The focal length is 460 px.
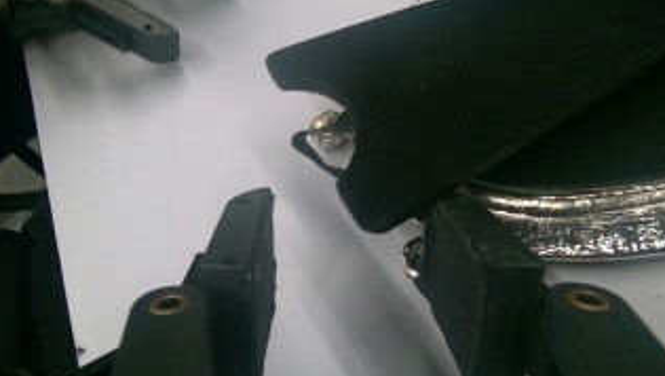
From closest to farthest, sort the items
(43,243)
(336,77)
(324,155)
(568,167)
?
(568,167) < (336,77) < (324,155) < (43,243)

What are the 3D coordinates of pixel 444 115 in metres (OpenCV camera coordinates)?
(0.025, -0.017, 0.106)

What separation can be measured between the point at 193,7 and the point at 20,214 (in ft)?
3.846

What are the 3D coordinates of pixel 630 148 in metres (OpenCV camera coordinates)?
(0.062, -0.008, 0.099)

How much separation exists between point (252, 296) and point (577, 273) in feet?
0.220

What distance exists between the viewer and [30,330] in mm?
213

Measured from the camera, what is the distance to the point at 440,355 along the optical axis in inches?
4.30

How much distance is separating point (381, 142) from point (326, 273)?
0.141 feet

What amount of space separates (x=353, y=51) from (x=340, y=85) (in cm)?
1.7

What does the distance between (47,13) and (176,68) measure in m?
0.056

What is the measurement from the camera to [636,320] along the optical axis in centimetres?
6.3

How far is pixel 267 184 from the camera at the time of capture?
0.154 metres

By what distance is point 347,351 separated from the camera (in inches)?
4.56

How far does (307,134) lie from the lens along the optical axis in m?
0.159

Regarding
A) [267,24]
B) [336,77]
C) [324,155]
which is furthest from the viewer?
[267,24]

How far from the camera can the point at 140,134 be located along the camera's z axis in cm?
19.0

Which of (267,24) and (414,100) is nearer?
(414,100)

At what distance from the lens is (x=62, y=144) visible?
0.669 ft

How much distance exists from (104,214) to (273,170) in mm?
70

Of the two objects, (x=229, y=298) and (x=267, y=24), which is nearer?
(x=229, y=298)

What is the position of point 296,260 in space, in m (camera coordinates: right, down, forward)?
(-0.011, 0.021, 0.134)

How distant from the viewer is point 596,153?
101 millimetres

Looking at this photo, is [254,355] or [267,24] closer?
[254,355]
